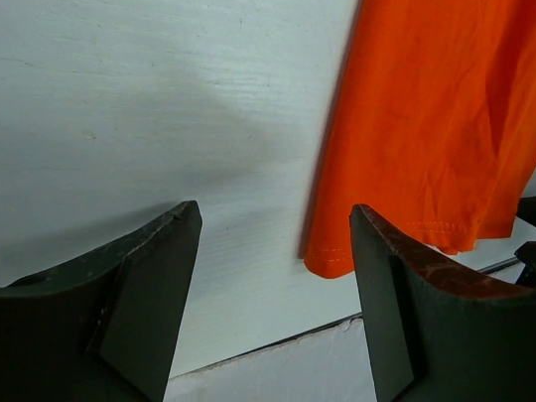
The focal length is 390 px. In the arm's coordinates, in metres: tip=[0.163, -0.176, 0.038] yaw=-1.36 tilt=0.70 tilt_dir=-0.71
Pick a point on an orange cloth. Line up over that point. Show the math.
Orange cloth: at (483, 19)
Where the gripper would land: (242, 183)
Gap right in the image ≈ 0.135 m
Gap up in the image ≈ 0.059 m
Image right, in the arm's axes = (cos(yaw), sin(yaw)) = (cos(-1.36), sin(-1.36)) = (0.209, -0.978)
Image up, in the arm's axes = (-sin(yaw), cos(yaw)) = (0.978, 0.209)
Move = gap right · image right + gap up · image up = 0.135 · (0.209, -0.978) + 0.059 · (0.978, 0.209) = (0.086, -0.120) m
Target = tip + move = (0.163, -0.176) + (0.086, -0.120) = (0.249, -0.296) m
Distance to move = √(0.086² + (-0.120)²) = 0.148 m
Lined up before the move (within 0.02 m)? 0.148 ≥ 0.02, so no
